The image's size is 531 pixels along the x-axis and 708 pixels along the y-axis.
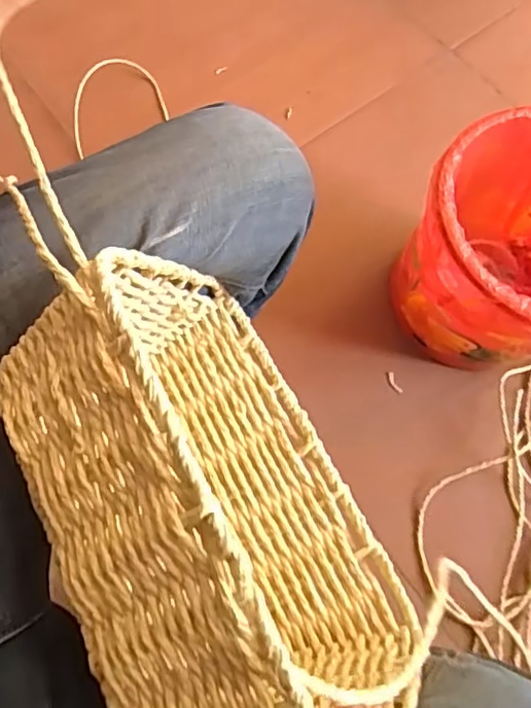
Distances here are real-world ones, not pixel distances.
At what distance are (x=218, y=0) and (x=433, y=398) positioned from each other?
27.62 inches

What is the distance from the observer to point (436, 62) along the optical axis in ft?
3.179

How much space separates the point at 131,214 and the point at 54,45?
73.5cm

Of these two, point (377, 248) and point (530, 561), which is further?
point (377, 248)

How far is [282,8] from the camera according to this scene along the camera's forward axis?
95.1 cm

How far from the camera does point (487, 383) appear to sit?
2.731ft

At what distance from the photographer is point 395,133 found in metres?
0.919

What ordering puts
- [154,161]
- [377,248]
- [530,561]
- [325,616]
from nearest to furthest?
[154,161], [325,616], [530,561], [377,248]

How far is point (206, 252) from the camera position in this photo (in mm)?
367

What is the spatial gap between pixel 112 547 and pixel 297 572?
0.170 m

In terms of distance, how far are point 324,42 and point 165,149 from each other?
723mm

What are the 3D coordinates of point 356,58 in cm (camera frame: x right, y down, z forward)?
(14.8, -48.2, 94.8)

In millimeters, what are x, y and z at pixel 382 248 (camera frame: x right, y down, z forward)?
(159, -155, 878)

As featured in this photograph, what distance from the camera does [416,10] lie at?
98.1 cm

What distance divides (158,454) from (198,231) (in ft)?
0.475

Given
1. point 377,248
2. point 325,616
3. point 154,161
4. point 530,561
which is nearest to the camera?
point 154,161

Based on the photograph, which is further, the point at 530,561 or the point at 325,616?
the point at 530,561

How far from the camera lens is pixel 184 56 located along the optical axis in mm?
915

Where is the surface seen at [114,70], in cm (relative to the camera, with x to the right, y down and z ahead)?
(-23.2, -43.7, 86.7)

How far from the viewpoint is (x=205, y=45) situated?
921 millimetres

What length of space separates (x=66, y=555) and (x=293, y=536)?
6.65 inches

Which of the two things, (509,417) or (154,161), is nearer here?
(154,161)

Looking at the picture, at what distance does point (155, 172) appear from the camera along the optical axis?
13.62 inches
